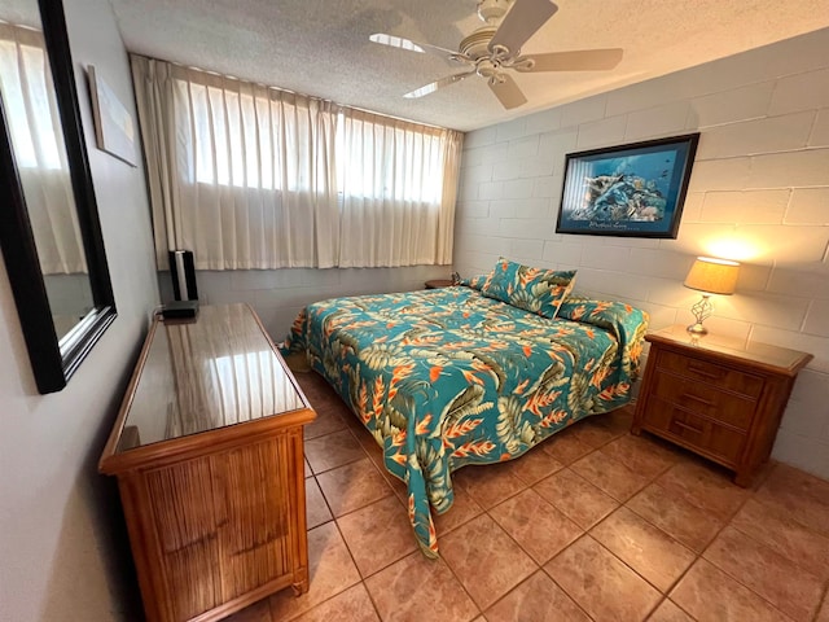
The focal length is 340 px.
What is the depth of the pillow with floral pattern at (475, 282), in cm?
346.6
